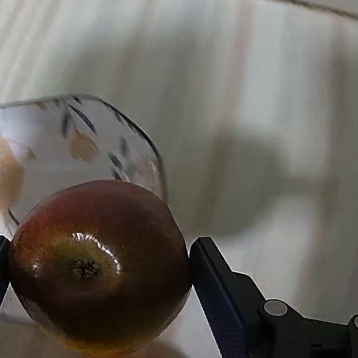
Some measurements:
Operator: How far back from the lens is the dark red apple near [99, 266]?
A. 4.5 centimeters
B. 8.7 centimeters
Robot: B
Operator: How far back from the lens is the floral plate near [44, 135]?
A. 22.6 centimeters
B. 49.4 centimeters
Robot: A
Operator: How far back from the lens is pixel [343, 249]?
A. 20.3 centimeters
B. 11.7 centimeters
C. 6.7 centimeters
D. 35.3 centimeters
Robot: A
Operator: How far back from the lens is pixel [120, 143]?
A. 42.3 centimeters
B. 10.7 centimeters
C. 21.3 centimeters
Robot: C
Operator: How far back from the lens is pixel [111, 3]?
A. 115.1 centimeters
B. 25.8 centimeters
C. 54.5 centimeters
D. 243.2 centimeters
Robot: B
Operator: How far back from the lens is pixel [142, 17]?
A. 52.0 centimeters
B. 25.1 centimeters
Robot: B
